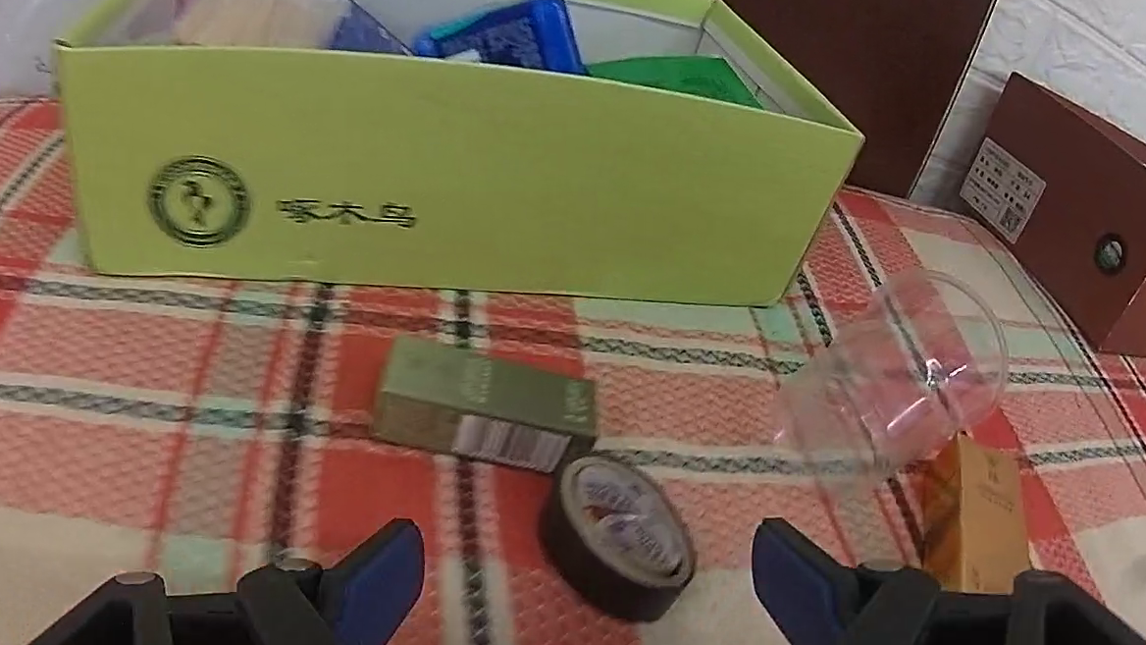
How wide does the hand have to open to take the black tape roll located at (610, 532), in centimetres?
about 4.4 cm
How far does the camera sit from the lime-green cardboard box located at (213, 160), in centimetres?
about 20.1 cm
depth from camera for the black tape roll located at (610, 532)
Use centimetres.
about 18.0 cm
